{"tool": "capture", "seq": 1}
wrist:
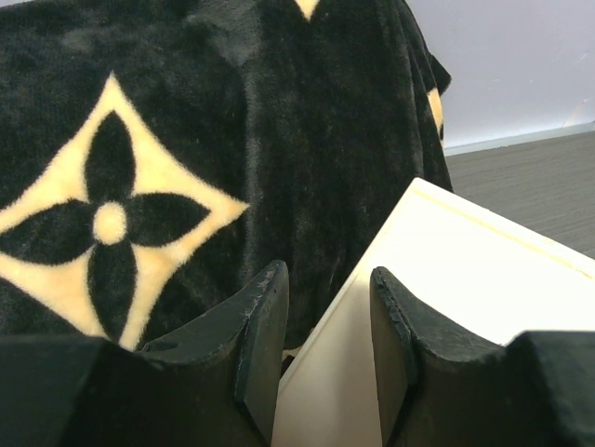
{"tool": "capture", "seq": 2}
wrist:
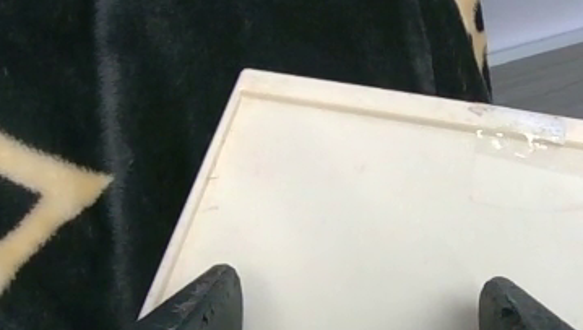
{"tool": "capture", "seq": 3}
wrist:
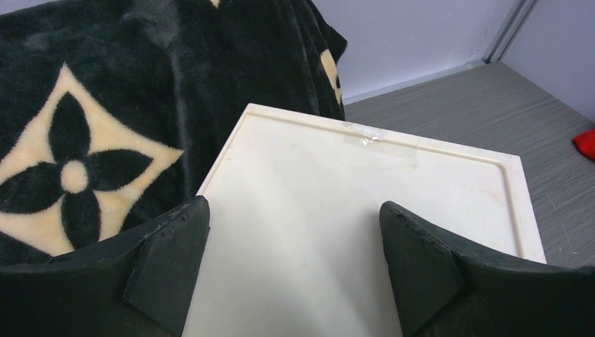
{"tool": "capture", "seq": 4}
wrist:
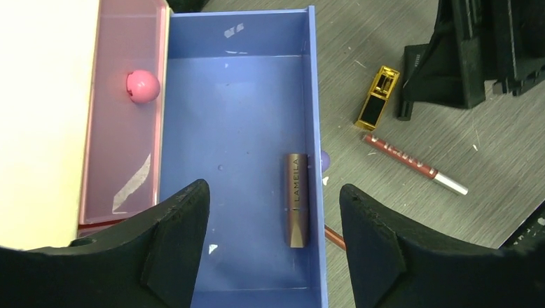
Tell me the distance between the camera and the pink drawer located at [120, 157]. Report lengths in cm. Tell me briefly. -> Roughly 15.9 centimeters.
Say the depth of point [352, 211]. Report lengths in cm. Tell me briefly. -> Somewhere near 12.1 centimeters.
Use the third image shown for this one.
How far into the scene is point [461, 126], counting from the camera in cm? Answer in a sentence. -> The camera is 57.0 centimeters from point [461, 126].
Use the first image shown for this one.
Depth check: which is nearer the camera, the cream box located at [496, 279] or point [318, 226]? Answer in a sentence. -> That would be the cream box located at [496, 279].
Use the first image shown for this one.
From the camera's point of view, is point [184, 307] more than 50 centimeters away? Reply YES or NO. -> NO
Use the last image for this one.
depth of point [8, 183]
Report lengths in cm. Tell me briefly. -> 12.9 centimeters.
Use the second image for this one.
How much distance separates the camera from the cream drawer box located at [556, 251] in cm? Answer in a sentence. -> The cream drawer box located at [556, 251] sits about 15.4 centimeters away.
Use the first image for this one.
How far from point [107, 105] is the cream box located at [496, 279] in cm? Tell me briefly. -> Estimated: 21.0 centimeters.
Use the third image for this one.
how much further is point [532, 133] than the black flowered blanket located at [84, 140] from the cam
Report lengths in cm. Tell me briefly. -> About 33.7 centimeters further away.
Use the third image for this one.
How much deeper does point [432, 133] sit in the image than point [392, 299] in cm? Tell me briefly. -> Something like 43.0 centimeters.
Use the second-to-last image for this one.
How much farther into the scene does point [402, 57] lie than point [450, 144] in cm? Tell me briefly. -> About 43.1 centimeters further away.
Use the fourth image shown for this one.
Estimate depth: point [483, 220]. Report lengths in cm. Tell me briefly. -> 34.4 centimeters or so.
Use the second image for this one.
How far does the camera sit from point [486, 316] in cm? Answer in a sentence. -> It's about 12.9 centimeters away.
